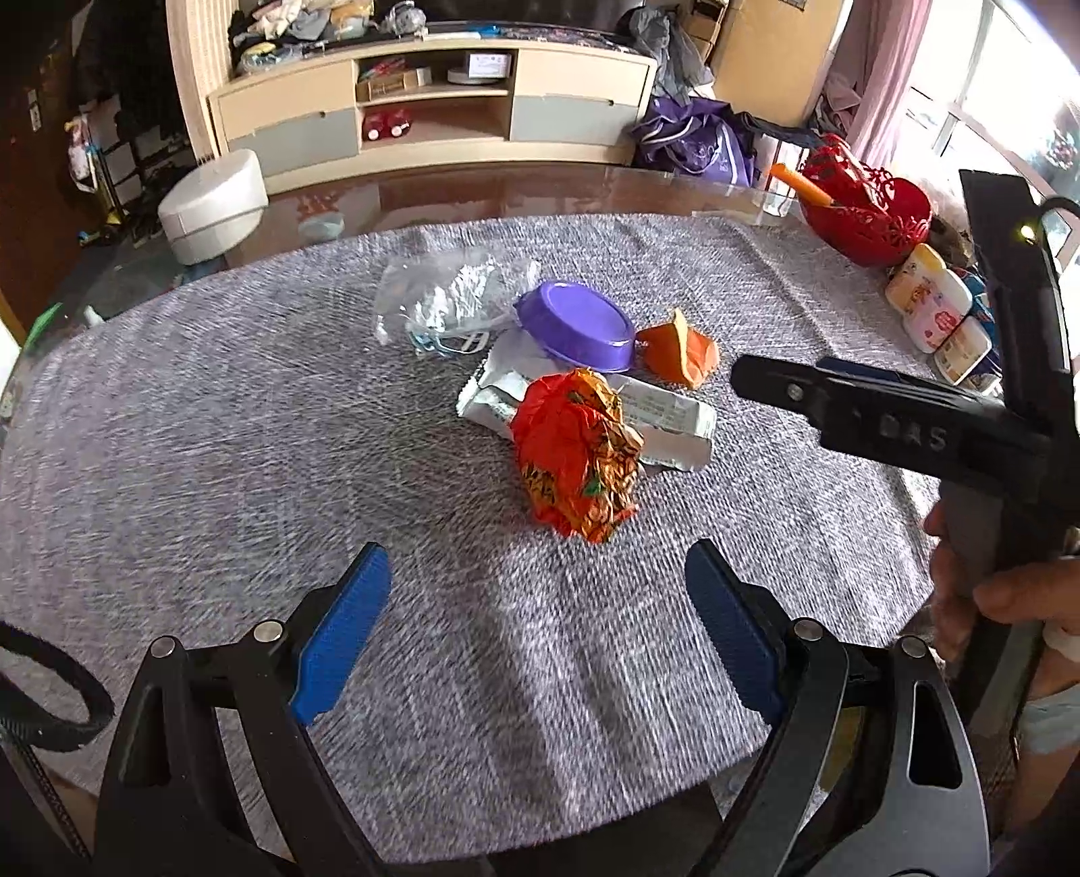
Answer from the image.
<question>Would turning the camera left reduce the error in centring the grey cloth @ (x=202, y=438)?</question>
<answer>yes</answer>
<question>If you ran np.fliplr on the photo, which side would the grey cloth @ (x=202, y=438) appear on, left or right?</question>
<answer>right</answer>
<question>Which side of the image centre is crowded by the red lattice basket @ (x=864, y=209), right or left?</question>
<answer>right</answer>
